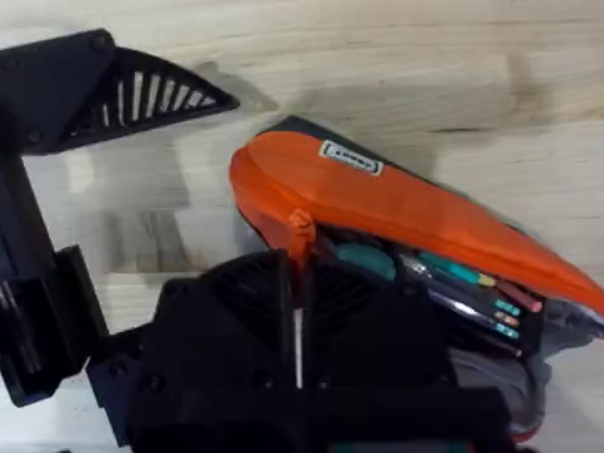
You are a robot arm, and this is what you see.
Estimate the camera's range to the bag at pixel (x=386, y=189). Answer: 23.3 cm
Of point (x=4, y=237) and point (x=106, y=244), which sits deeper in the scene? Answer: Point (x=106, y=244)
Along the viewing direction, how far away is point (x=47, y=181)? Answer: 33.8 cm
